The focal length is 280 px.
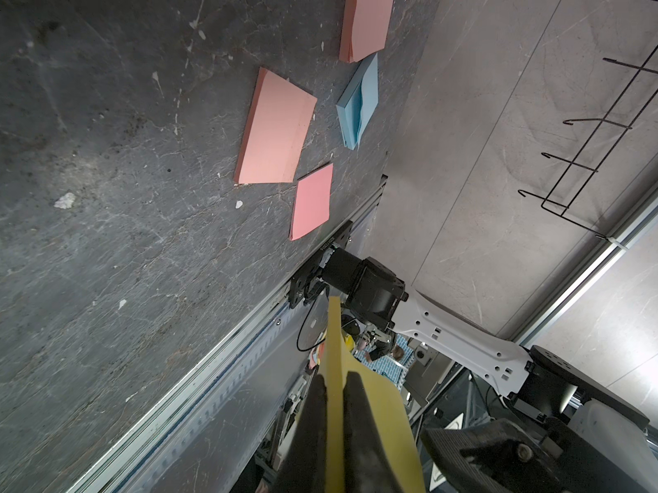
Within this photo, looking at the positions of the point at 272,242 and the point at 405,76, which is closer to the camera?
the point at 272,242

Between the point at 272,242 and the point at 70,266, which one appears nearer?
the point at 70,266

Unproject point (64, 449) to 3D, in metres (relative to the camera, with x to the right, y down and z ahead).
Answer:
(-0.163, 0.117, 0.179)

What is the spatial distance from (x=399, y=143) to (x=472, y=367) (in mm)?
470

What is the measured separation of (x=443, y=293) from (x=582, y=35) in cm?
57.0

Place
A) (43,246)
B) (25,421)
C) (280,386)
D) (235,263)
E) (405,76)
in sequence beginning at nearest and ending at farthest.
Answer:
1. (43,246)
2. (25,421)
3. (235,263)
4. (405,76)
5. (280,386)

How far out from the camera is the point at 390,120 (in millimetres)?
504

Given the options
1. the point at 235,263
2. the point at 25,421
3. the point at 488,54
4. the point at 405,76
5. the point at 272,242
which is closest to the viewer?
the point at 25,421

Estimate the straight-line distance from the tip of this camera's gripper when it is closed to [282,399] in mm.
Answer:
719

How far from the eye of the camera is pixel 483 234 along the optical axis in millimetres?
644

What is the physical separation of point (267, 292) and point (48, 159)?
26.3 cm

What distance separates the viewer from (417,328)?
0.404 meters

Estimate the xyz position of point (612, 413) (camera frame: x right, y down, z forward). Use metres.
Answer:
(0.311, 0.171, 0.300)

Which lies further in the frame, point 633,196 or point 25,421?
point 633,196

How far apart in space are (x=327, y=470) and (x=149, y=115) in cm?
15.2

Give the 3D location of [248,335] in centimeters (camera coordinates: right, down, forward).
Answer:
(-10.2, 10.4, 35.8)

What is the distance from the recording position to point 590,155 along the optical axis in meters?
0.485

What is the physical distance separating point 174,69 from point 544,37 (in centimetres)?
60.7

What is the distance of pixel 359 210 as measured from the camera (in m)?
0.592

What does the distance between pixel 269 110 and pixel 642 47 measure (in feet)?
1.969

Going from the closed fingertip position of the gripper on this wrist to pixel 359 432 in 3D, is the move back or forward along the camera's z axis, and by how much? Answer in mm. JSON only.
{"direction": "back", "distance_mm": 26}

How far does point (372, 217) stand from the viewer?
73.5 cm

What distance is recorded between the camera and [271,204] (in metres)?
0.266

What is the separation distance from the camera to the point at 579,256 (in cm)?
56.4

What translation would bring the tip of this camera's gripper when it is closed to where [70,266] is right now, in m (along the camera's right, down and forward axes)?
(-0.123, -0.038, 0.035)

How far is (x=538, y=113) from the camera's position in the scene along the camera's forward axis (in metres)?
0.498

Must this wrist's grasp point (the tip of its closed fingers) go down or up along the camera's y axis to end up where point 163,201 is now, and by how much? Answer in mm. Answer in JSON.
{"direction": "up", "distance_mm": 71}
